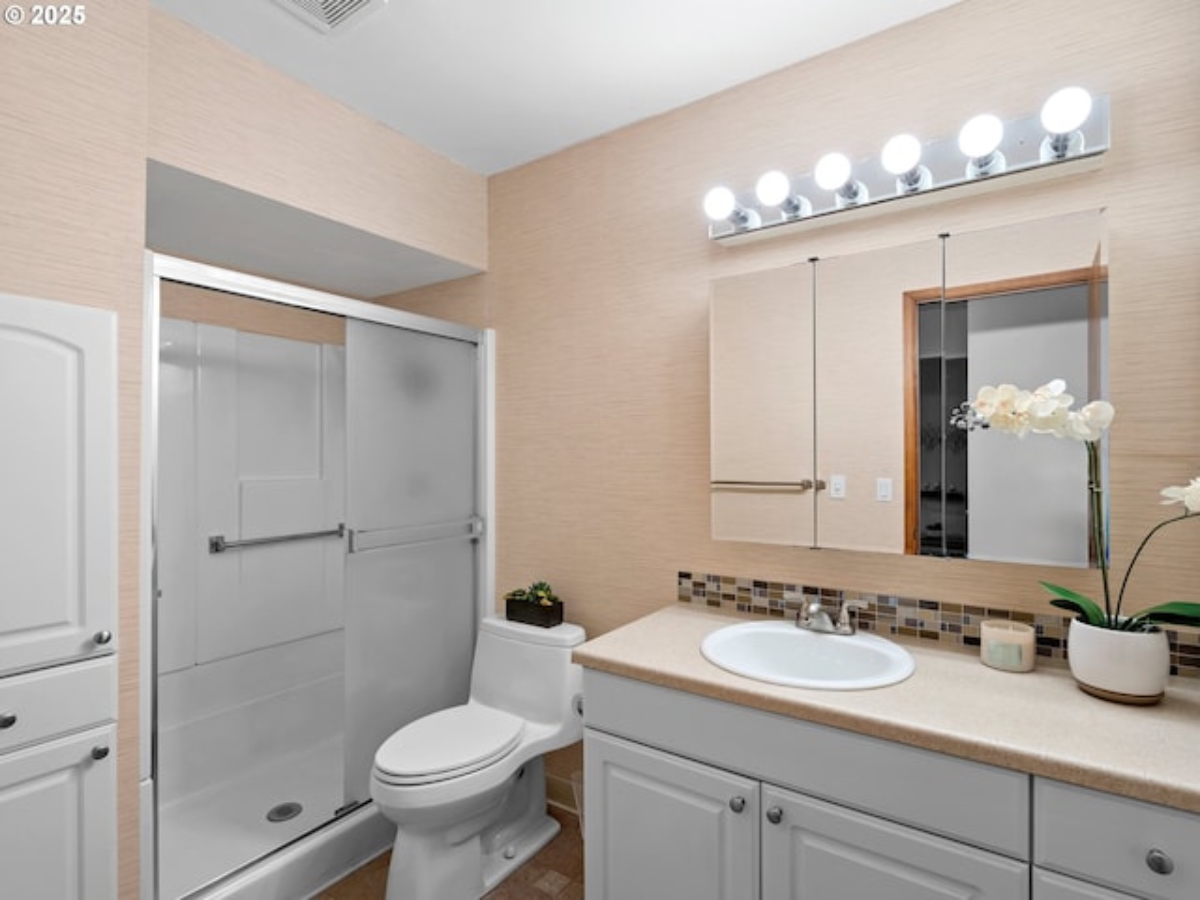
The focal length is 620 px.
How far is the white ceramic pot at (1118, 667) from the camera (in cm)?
116.9
